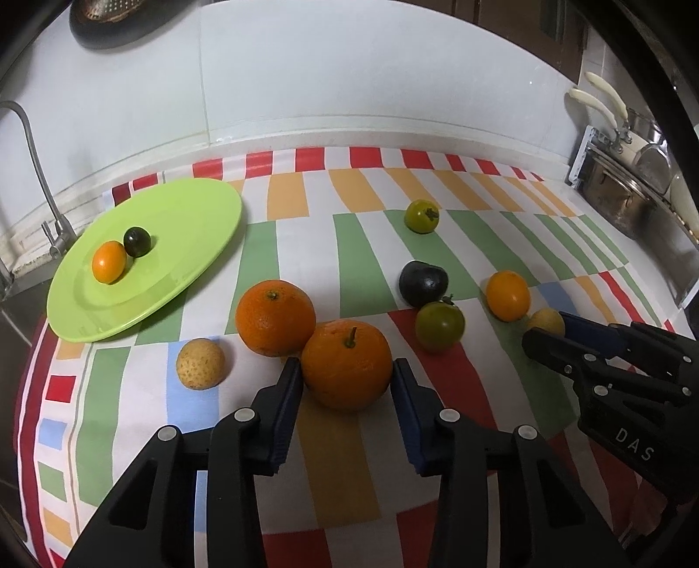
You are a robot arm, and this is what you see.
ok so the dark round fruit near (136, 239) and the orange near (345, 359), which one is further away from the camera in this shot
The dark round fruit.
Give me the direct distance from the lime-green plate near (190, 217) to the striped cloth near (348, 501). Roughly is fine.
10 in.
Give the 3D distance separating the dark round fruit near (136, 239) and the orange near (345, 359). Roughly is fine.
8 in.
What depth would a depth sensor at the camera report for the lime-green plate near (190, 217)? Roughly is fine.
9 in.
